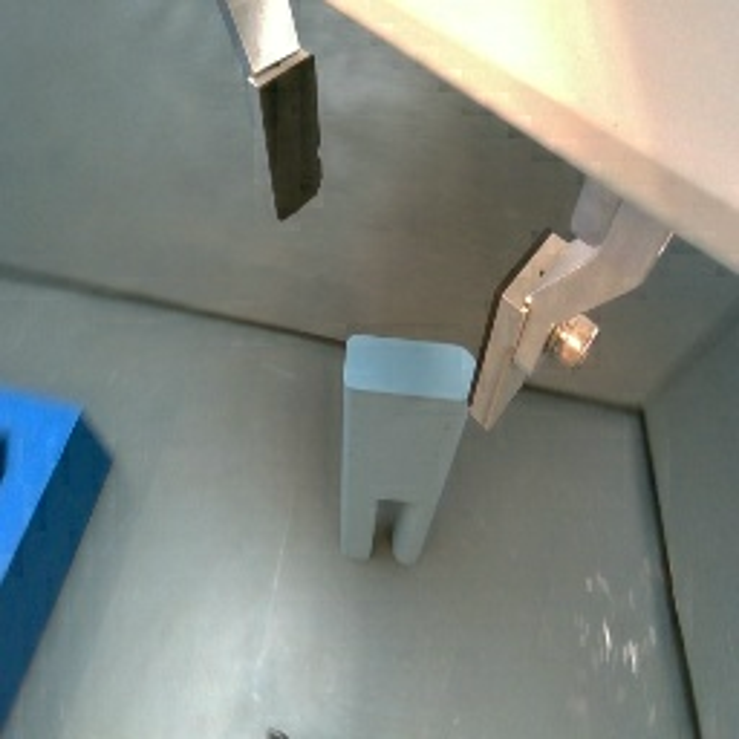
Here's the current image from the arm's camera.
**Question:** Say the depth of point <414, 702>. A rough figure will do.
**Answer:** about 26 cm

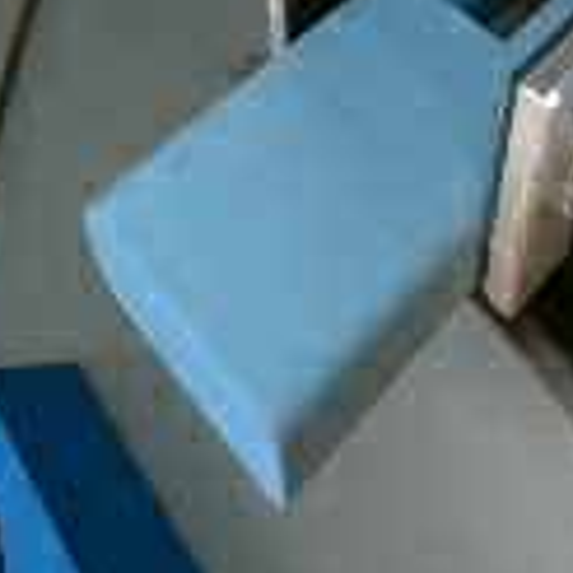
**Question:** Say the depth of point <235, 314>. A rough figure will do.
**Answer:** about 12 cm

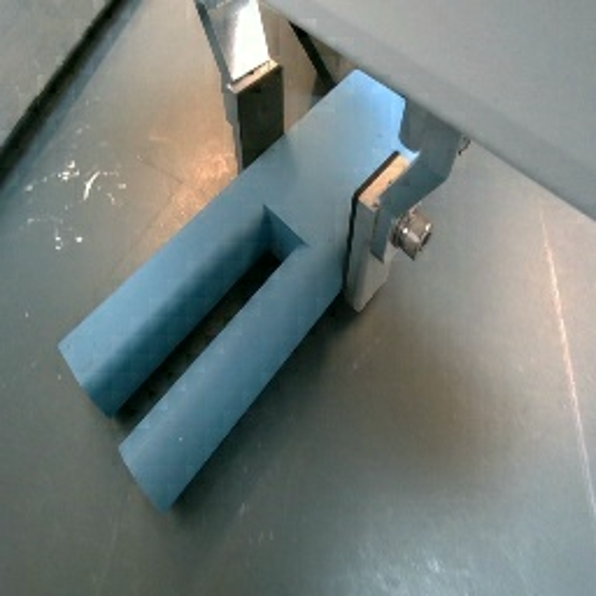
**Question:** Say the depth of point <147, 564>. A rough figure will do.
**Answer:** about 11 cm

